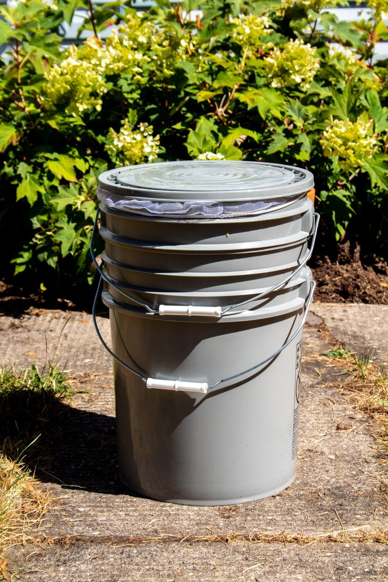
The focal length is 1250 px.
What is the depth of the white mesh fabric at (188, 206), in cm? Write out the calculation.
Endpoints: (96, 193), (306, 198)
True size: about 27.3 cm
Size in pixels = sqrt((306 - 96)^2 + (198 - 193)^2) = 210 px
Distance from the camera = focal length * true size / size in pixels = 1250 * 27.3 / 210 = 162.5 cm
